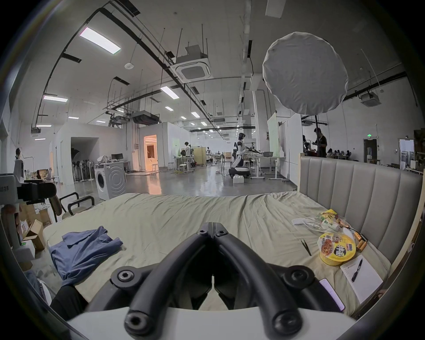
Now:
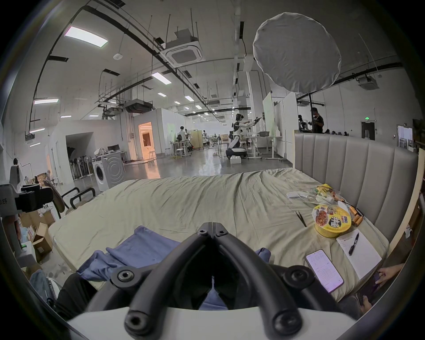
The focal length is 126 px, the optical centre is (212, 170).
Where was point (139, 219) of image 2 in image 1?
[139, 239]
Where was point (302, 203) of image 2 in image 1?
[307, 230]
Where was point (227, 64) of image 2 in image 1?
[234, 82]
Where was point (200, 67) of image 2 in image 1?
[208, 84]
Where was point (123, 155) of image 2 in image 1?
[126, 165]
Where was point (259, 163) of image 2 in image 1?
[262, 183]
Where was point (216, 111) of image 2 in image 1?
[220, 128]
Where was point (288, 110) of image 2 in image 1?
[292, 131]
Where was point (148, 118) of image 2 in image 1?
[154, 130]
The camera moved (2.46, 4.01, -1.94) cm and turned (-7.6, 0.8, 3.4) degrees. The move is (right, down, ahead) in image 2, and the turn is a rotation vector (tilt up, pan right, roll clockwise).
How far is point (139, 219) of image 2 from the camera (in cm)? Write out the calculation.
Same point in image 1: (139, 239)
Lens distortion: too large to triangulate
Depth by eye ≈ 56.5 cm
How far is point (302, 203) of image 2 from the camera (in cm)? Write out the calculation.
Same point in image 1: (307, 230)
Lens distortion: too large to triangulate
Depth by eye ≈ 54.1 cm
